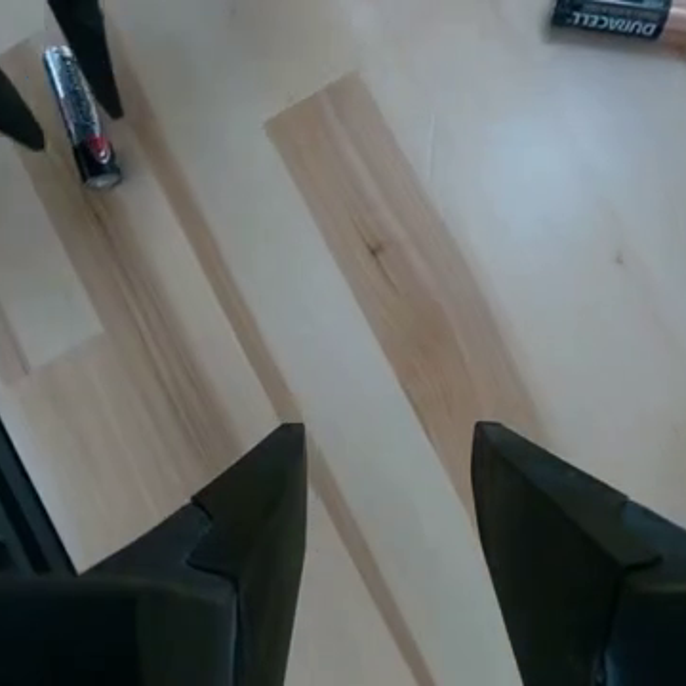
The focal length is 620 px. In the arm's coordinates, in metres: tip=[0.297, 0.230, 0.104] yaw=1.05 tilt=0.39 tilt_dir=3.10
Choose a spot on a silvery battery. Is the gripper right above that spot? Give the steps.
Silvery battery: at (84, 115)
Going straight down, the gripper lands at: (414, 398)
Error right in the image ≈ -0.115 m
Error up in the image ≈ 0.099 m
Image right, in the arm's axes = (cos(yaw), sin(yaw)) = (cos(1.05), sin(1.05)) = (0.498, 0.867)
Image up, in the arm's axes = (-sin(yaw), cos(yaw)) = (-0.867, 0.498)
Move = error right * image right + error up * image up = -0.115 * (0.498, 0.867) + 0.099 * (-0.867, 0.498) = (-0.143, -0.050) m
New position = tip + move = (0.297, 0.230) + (-0.143, -0.050) = (0.154, 0.180) m
Distance to move = sqrt((-0.143)^2 + (-0.050)^2) = 0.151 m
Lined up (within 0.02 m)? 0.151 >= 0.02, so no
